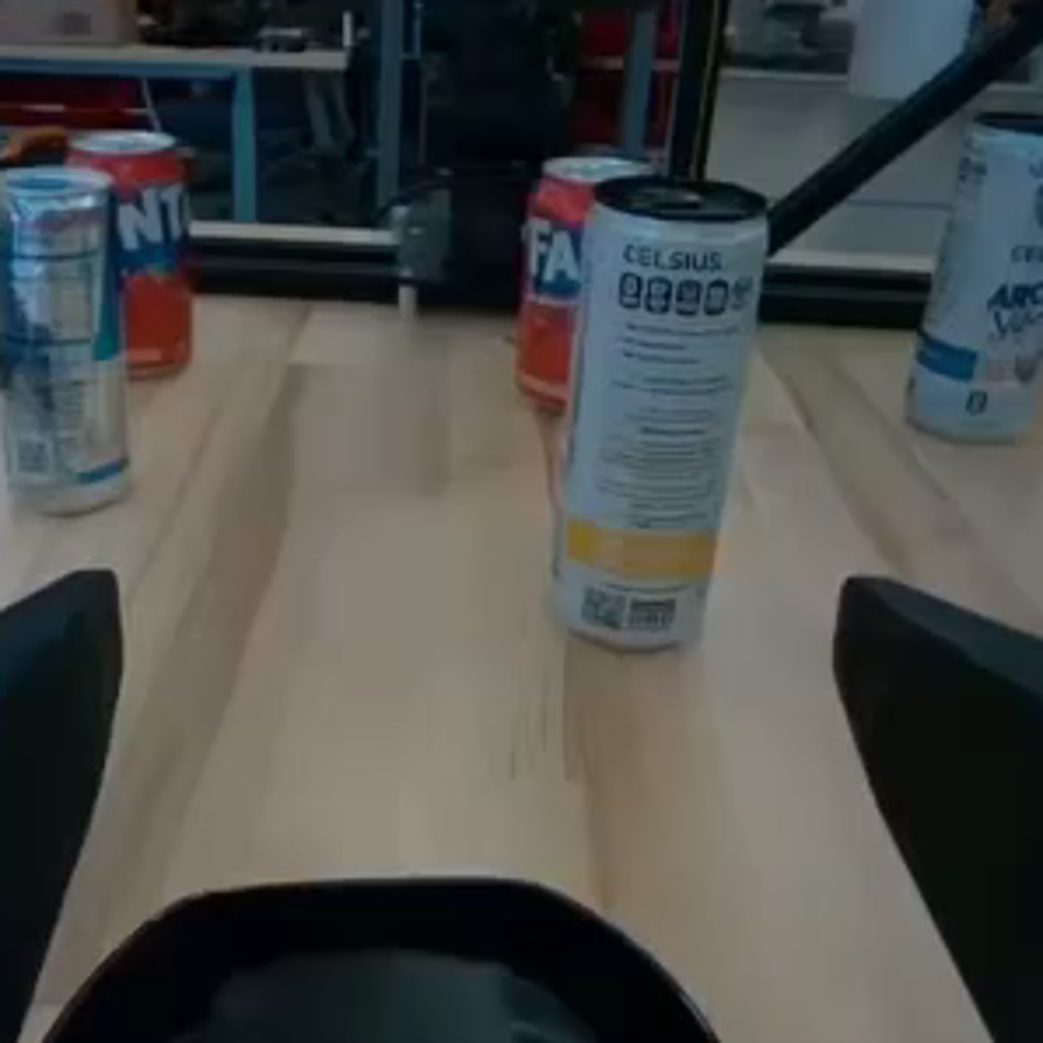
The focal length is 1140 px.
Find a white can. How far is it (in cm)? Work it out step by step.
Pixel: (1023, 166)
Endpoints: (960, 439), (1039, 120)
Span in the image = √((1039 - 960)² + (439 - 120)²) = 329 px
Real span ≈ 15.8 cm
Depth = focal length · real span / span in the image = 1140 · 15.8 / 329 = 54.7 cm
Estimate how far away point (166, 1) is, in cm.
272.8
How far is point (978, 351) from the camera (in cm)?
55.7
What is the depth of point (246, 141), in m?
2.888
